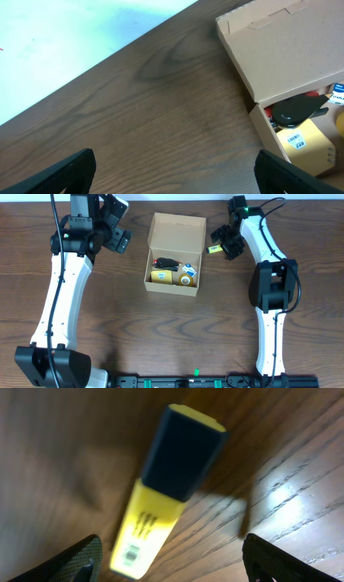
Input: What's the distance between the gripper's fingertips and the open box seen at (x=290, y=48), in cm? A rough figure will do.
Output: Roughly 26 cm
